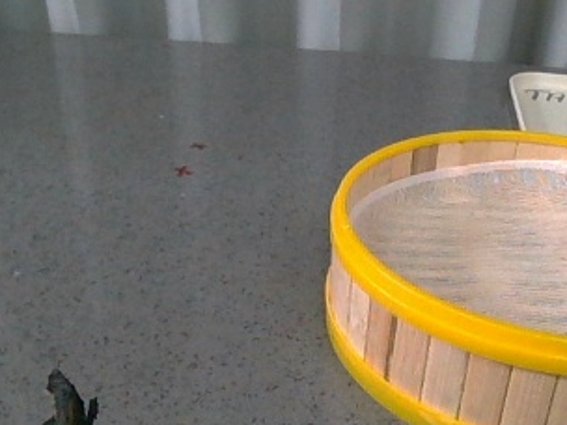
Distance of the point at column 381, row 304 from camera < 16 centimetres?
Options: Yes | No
No

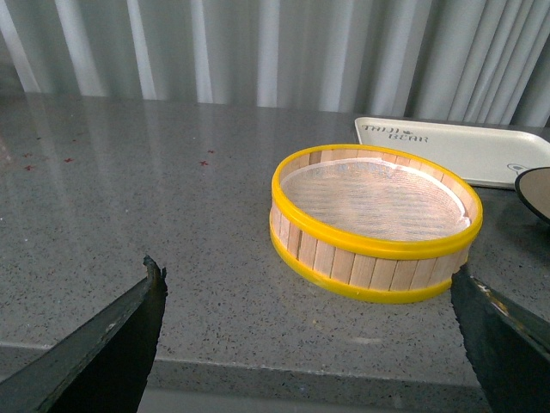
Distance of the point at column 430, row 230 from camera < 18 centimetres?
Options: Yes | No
No

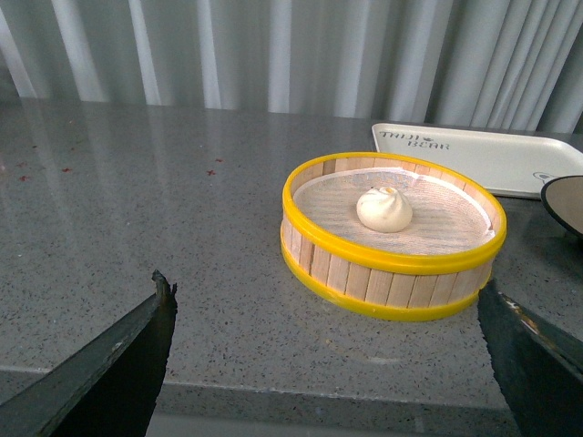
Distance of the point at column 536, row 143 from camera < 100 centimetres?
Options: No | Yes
Yes

